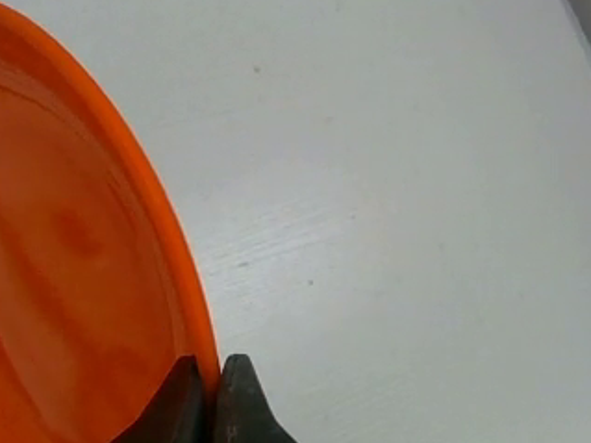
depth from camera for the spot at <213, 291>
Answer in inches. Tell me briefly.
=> From the lens, the spot at <213, 291> is about 18.3 in away.
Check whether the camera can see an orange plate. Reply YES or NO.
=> YES
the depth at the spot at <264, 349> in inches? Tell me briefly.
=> From where the picture was taken, the spot at <264, 349> is about 18.2 in away.
